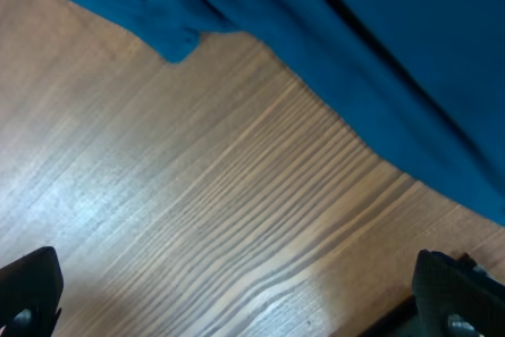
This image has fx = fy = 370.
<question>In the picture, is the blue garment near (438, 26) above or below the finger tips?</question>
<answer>above</answer>
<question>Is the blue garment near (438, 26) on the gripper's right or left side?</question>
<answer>right</answer>
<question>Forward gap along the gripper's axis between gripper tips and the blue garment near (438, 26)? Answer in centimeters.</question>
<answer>20.5 centimeters</answer>
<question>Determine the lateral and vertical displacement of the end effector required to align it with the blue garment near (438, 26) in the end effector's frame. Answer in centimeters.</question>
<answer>right: 14.1 centimeters, up: 3.0 centimeters</answer>
